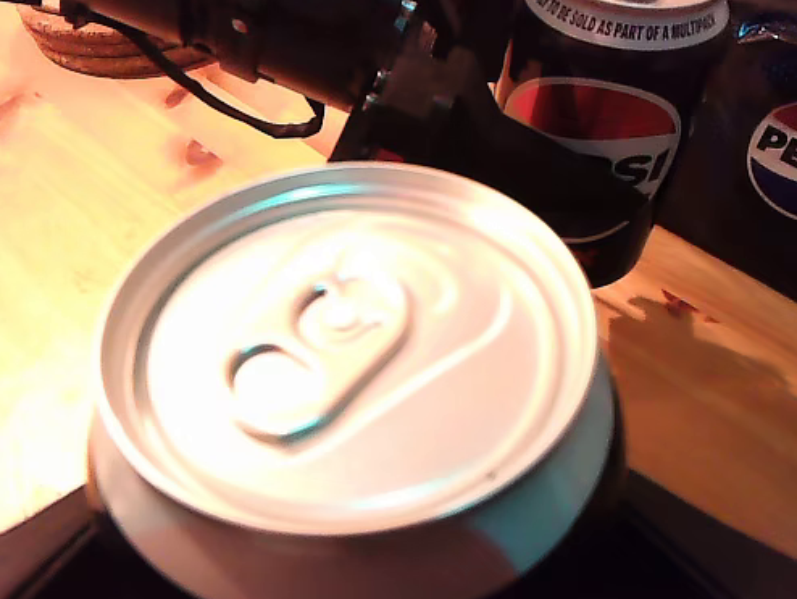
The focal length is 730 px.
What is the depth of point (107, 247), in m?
0.422
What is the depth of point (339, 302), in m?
0.080
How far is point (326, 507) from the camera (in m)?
0.063
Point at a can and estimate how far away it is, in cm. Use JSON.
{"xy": [623, 10], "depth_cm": 19.7}
